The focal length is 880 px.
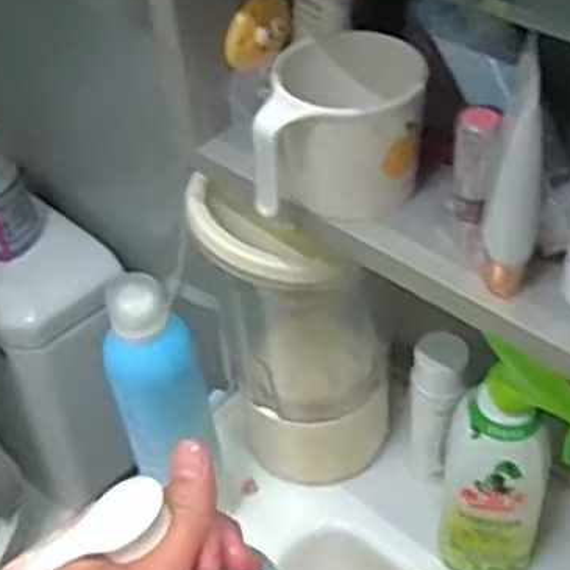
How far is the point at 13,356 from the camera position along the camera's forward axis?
3.222 feet

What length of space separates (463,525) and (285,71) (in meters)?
0.33

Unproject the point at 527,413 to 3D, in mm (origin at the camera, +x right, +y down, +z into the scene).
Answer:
(147, 77, 534)

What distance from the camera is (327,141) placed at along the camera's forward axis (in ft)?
1.39

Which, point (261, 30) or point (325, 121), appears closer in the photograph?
point (325, 121)

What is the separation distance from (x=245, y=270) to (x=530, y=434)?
0.652 ft

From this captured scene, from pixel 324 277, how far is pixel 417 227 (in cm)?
9.9

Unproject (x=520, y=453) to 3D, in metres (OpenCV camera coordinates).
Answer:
(0.144, 0.103, 0.540)

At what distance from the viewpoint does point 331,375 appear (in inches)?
26.43

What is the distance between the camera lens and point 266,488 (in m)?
0.70

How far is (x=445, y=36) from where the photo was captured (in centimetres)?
42.6

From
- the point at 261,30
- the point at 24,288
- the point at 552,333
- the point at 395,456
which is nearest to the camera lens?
the point at 552,333

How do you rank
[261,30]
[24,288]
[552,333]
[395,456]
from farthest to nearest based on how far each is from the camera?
[24,288]
[395,456]
[261,30]
[552,333]

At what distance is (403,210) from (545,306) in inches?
3.82

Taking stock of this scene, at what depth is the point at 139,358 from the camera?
0.54 meters

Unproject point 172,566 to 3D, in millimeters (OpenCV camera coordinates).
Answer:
(-42, 105, 336)

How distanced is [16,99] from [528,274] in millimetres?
652

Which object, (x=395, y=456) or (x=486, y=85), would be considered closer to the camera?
(x=486, y=85)

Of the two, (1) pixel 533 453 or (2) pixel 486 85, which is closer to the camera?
(2) pixel 486 85

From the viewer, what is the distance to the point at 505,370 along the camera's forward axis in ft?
1.71

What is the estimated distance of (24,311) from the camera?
99.1cm

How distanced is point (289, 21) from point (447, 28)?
0.382ft

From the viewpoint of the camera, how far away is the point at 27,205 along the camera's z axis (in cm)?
101.0
